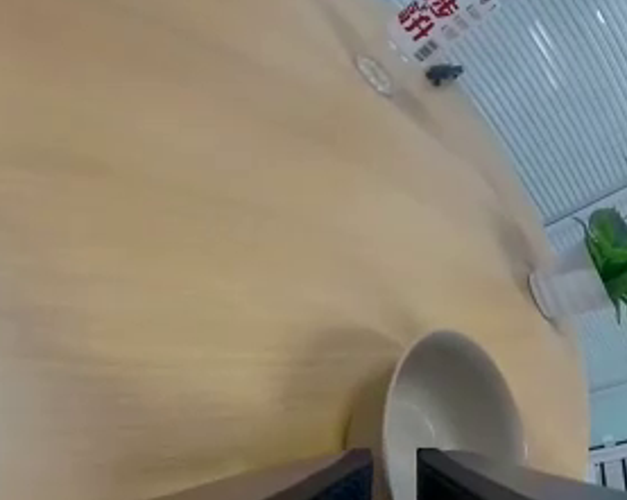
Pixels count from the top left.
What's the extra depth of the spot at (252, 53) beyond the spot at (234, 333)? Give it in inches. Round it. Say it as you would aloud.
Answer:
four inches
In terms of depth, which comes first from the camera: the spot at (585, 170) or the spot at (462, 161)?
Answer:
the spot at (462, 161)
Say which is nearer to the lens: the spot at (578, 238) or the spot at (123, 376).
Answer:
the spot at (123, 376)
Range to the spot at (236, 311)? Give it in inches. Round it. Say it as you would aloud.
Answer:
six inches
